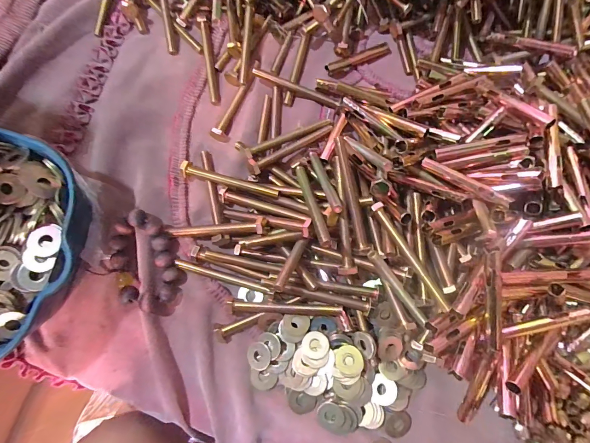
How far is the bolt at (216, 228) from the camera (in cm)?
32.4
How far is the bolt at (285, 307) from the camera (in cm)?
31.2
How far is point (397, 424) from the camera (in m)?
0.306
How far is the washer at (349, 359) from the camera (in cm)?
30.7
